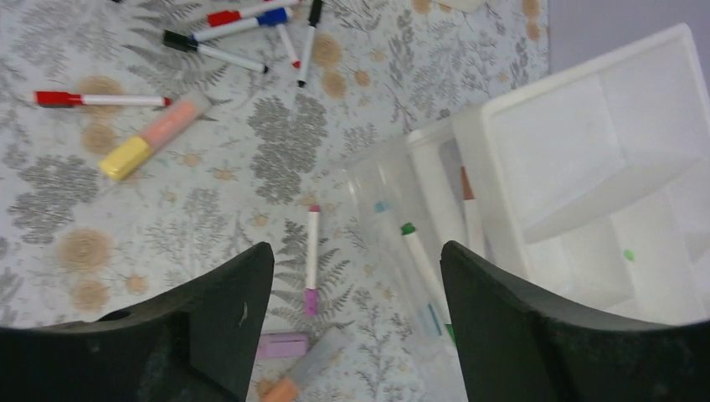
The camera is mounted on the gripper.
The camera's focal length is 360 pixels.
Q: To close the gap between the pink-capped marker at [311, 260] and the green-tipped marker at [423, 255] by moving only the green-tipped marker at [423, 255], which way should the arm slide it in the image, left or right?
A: Left.
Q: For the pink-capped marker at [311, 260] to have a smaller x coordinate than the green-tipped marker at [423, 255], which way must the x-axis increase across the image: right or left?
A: Right.
